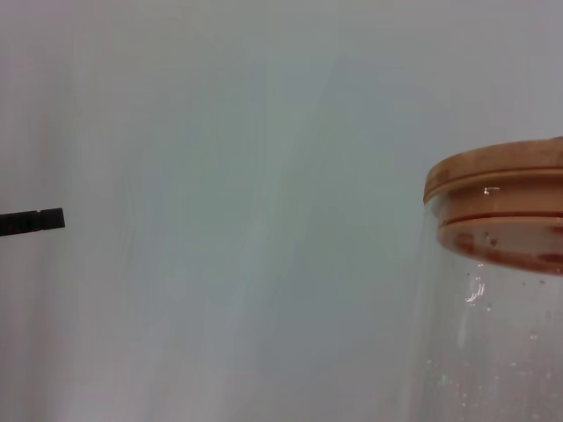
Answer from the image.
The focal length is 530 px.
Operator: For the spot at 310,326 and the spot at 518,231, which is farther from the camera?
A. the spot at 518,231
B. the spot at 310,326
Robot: B
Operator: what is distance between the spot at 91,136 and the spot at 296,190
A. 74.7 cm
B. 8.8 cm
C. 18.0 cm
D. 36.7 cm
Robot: C
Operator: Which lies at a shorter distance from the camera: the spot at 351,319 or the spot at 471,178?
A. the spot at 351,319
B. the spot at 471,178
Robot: B
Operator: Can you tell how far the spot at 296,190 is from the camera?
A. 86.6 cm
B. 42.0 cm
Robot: B
